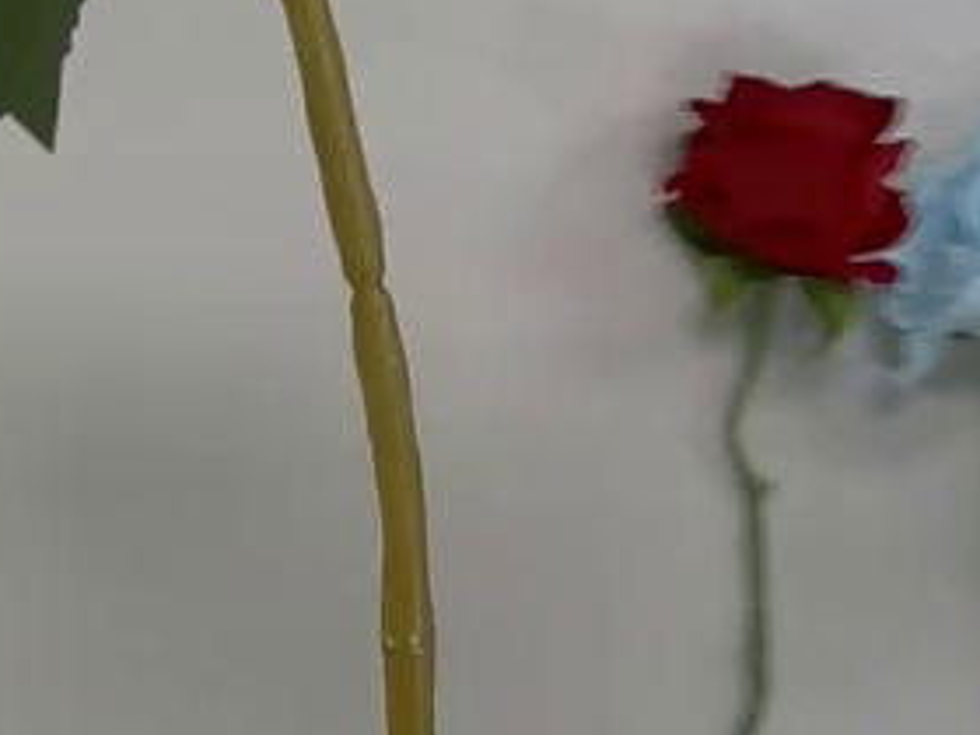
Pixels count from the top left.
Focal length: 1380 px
Exceeds 0.05 m in width: the red flower? (Y/N) Y.
The red flower located at (806,180) is how far from the green stem located at (761,320)? Report lengths in meters. 0.071 m.
Tell me the distance from the viewpoint to the green stem located at (761,320). Report lengths in meters. 0.496 m.
